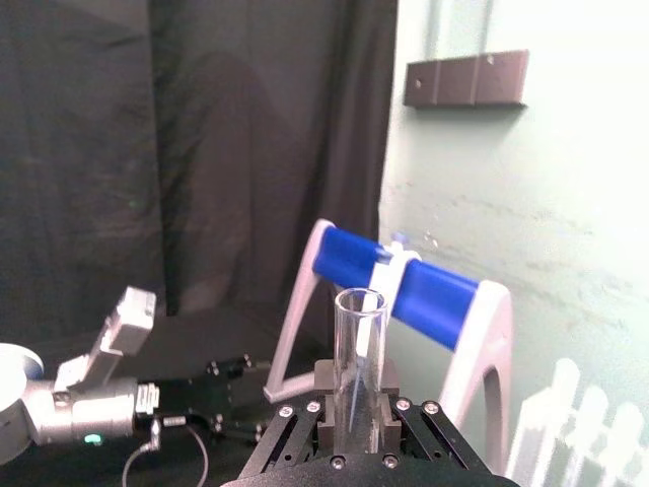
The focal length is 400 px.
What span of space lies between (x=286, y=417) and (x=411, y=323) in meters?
0.31

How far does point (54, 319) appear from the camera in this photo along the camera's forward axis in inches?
28.67

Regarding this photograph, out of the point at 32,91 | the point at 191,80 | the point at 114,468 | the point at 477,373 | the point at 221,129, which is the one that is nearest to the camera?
the point at 477,373

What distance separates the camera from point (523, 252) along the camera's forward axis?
734 mm

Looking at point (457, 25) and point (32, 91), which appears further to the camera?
point (457, 25)

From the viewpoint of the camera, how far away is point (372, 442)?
138 mm

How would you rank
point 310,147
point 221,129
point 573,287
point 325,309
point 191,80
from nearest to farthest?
point 573,287 < point 191,80 < point 221,129 < point 310,147 < point 325,309

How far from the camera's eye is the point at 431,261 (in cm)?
91.0

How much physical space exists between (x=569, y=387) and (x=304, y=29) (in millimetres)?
769

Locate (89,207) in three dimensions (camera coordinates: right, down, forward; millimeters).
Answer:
(-413, -65, 701)

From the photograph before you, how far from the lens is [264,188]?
868 mm

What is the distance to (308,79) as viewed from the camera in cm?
83.7

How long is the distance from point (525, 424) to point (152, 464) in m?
0.42

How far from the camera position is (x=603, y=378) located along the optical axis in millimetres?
655

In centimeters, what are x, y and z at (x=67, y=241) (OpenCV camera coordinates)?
(-45.4, -0.4, 70.1)

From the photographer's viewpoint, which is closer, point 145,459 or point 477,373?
point 477,373

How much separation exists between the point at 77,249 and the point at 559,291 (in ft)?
2.82

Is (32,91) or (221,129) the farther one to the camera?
(221,129)

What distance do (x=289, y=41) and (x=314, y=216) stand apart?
37.3 centimetres

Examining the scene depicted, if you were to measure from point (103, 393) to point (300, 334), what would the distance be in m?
0.46

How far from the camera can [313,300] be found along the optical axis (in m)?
1.02

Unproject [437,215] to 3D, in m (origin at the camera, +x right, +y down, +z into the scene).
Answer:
(0.250, -0.063, 0.878)

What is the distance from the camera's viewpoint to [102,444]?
0.49m
